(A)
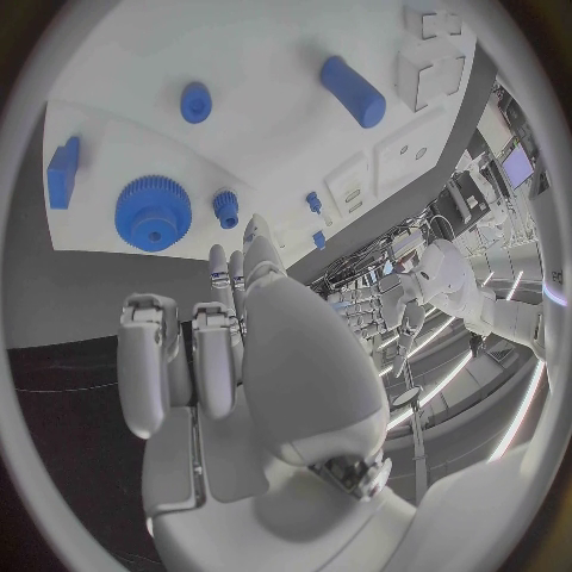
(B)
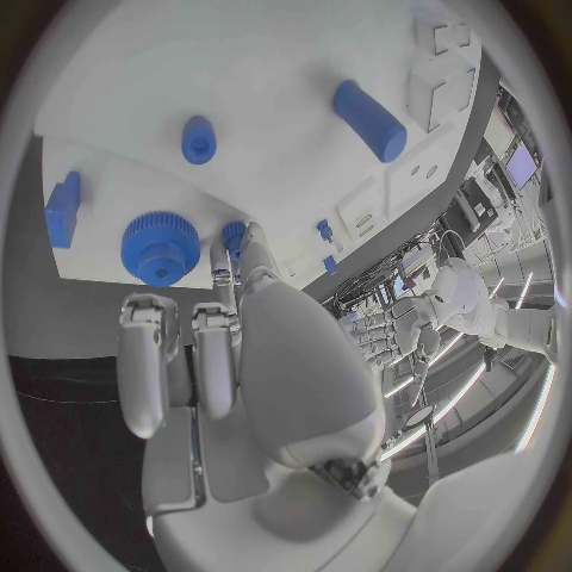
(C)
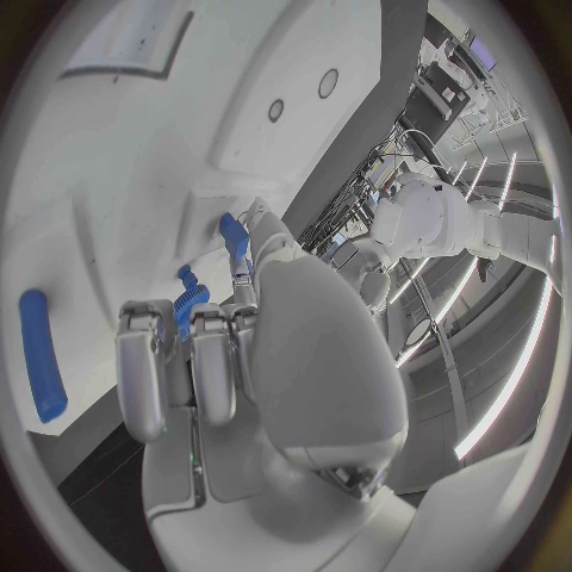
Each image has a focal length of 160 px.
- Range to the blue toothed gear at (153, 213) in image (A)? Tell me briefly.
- 8.3 centimetres.
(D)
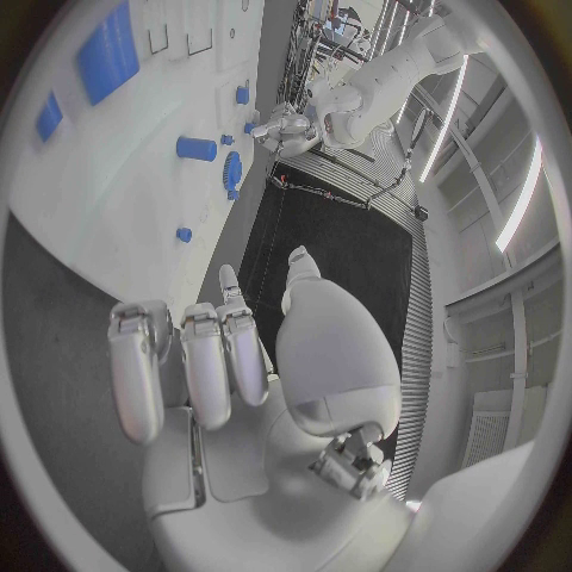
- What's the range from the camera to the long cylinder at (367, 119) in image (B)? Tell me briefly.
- About 4.7 centimetres.
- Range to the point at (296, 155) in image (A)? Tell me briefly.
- The depth is 11.1 centimetres.
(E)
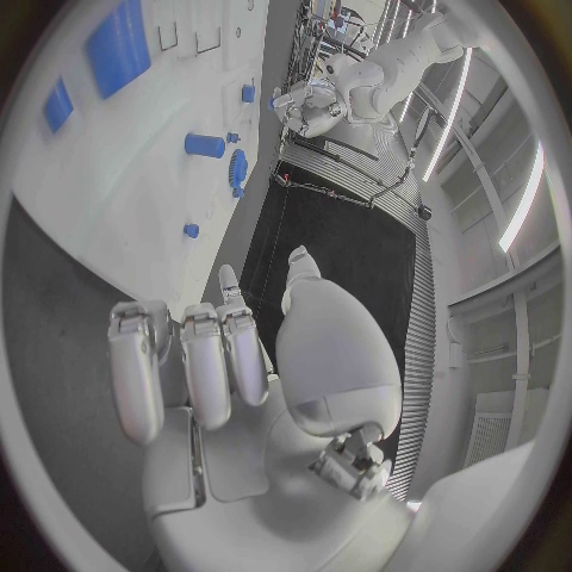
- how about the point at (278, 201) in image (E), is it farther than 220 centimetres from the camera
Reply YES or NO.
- NO
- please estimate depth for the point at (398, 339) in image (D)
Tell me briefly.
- Roughly 98.5 centimetres.
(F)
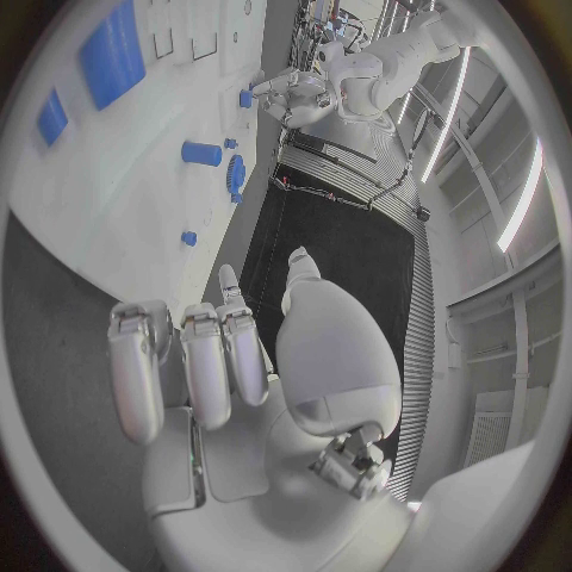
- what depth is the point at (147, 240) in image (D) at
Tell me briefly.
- Somewhere near 10.8 centimetres.
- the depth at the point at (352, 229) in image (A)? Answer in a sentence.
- The camera is 34.3 centimetres from the point at (352, 229) in image (A).
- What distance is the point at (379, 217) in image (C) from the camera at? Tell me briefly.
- 17.5 centimetres or so.
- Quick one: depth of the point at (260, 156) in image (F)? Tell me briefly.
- Depth: 44.2 centimetres.
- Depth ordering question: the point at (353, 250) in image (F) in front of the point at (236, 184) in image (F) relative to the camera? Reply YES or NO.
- NO
